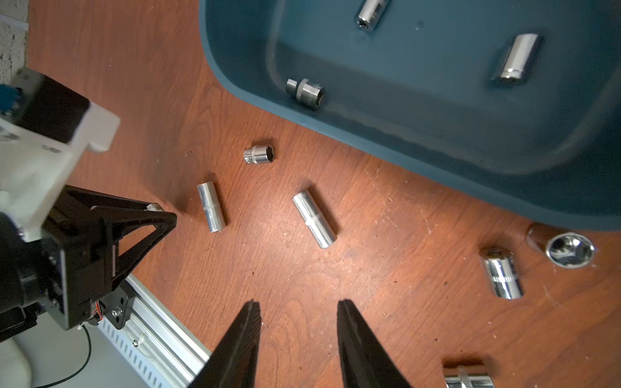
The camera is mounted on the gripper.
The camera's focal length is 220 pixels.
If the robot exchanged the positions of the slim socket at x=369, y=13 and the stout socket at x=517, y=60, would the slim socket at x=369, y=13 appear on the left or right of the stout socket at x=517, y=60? Right
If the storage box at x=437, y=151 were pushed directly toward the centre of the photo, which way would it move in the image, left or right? Left
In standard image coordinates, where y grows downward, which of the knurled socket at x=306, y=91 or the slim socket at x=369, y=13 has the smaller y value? The slim socket
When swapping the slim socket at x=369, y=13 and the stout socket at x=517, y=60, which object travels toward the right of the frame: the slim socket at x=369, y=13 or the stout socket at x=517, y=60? The slim socket
